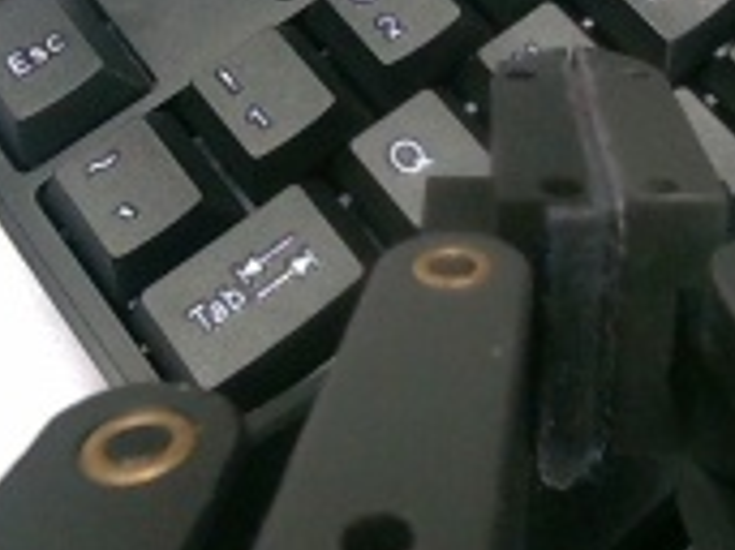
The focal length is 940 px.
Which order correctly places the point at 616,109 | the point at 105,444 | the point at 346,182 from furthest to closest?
the point at 346,182 → the point at 616,109 → the point at 105,444

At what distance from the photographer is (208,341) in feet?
0.341

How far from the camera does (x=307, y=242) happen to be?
10.6 cm

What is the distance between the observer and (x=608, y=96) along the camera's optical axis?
0.091 metres

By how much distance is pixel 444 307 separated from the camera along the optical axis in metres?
0.073

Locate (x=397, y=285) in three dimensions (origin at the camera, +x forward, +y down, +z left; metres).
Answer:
(0.075, 0.001, -0.003)

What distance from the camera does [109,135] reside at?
11.3 cm

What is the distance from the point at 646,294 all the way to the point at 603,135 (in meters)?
0.016

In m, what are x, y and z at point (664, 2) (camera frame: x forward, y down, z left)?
(0.108, -0.033, -0.036)

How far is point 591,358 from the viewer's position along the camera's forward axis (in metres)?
0.083

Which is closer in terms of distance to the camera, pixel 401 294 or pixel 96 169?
pixel 401 294

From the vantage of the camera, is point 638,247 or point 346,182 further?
point 346,182

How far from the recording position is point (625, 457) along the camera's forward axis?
0.291ft

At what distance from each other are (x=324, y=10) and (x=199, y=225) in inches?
1.19

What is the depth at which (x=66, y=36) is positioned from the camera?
4.64 inches

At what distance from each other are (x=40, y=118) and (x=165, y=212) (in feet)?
0.066

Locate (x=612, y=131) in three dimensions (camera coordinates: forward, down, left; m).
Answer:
(0.086, -0.014, -0.023)

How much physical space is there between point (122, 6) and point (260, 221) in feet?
0.121

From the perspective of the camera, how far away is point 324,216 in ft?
0.350

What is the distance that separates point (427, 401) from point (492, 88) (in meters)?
0.047

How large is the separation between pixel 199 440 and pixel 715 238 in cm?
4.5

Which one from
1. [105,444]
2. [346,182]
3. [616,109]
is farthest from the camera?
[346,182]
